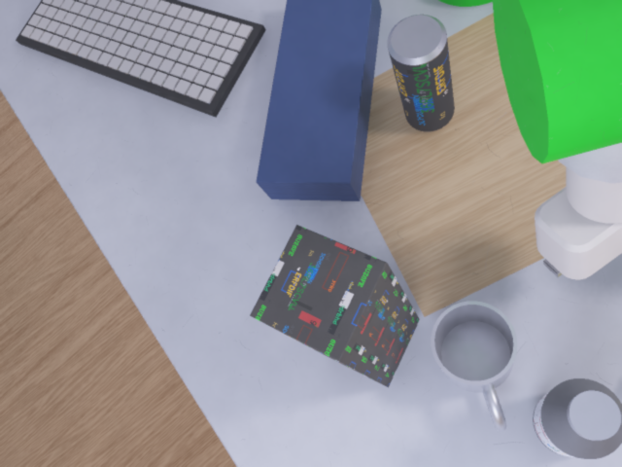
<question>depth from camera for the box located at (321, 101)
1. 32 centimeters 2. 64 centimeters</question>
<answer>2</answer>
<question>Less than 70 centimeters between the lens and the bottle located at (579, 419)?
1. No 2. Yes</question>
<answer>2</answer>
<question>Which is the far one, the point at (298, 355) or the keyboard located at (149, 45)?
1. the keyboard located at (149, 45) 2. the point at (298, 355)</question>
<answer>1</answer>
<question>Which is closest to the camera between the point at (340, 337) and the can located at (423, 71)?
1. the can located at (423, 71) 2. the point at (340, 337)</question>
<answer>2</answer>
